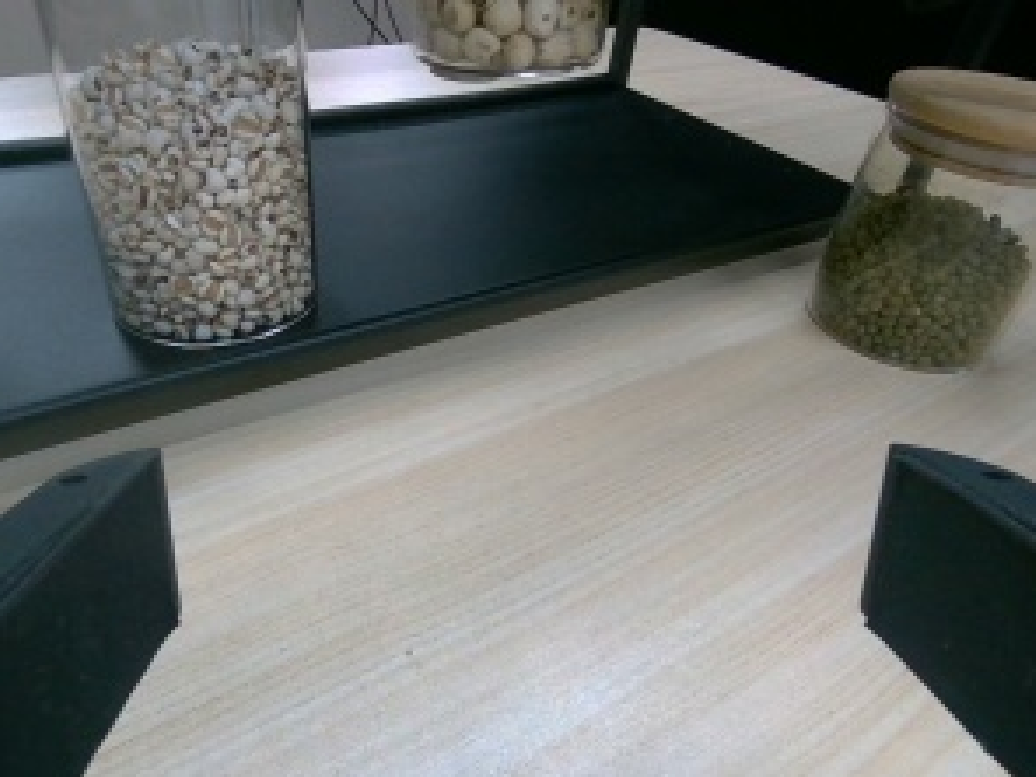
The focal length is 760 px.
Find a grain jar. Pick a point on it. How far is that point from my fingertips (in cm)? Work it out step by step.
Where the fingertips would meet: at (523, 471), depth ≈ 11.4 cm
Grain jar: at (194, 173), depth ≈ 20.3 cm
Forward = object depth − fingertip depth = 20.3 − 11.4 = 8.9 cm
Right of the fingertips ≈ -8.1 cm
Down from the fingertips ≈ -7.4 cm
Distance = √(forward² + right² + down²) = √(8.9² + (-8.1)² + (-7.4)²) = 14.1 cm
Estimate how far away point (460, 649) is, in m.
0.171
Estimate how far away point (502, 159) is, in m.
0.395
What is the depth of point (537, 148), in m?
0.412
